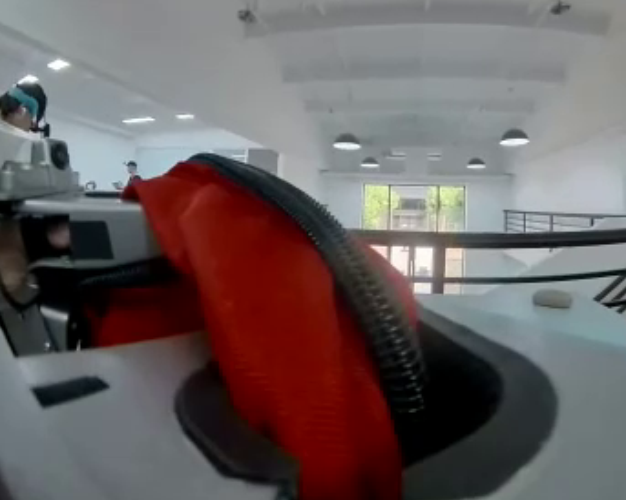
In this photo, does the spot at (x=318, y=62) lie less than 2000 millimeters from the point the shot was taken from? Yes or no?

No

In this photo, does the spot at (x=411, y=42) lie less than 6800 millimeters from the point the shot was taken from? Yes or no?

Yes

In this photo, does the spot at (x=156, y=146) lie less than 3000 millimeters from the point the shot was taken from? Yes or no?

No

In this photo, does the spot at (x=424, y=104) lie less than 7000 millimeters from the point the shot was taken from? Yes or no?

Yes

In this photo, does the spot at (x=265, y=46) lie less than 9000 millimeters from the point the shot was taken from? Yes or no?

Yes

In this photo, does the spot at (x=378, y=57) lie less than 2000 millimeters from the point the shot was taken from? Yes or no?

No

